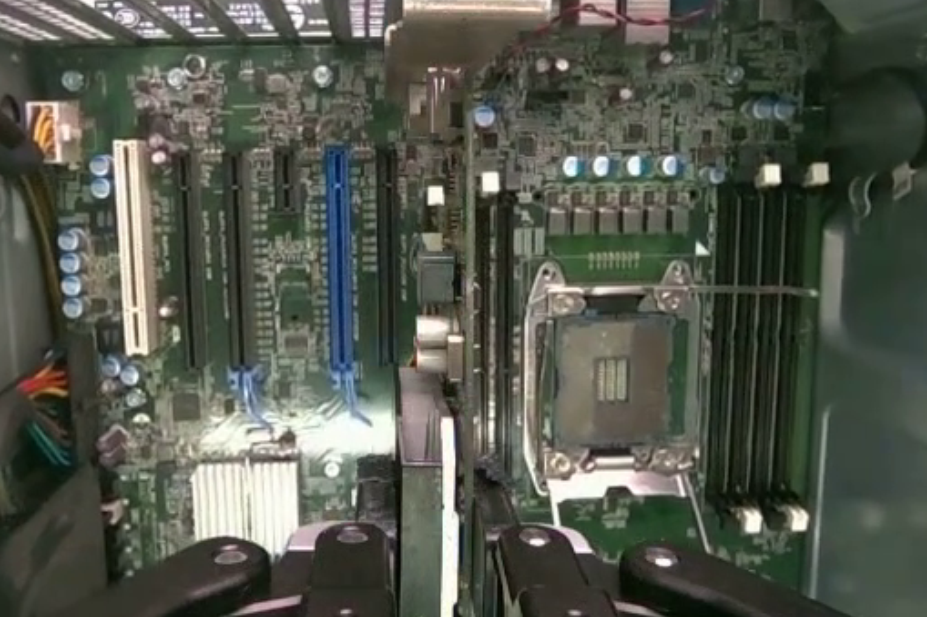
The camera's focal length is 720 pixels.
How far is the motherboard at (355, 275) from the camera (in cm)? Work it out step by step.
Actual span ≈ 31.4 cm
Opposite edges: (62, 271), (813, 283)
Span in pixels = √((813 - 62)² + (283 - 271)²) = 751 px
Depth = focal length × actual span / span in pixels = 720 × 31.4 / 751 = 30.1 cm
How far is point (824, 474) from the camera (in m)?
0.309
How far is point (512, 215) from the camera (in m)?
0.293
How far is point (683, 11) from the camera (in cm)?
28.5
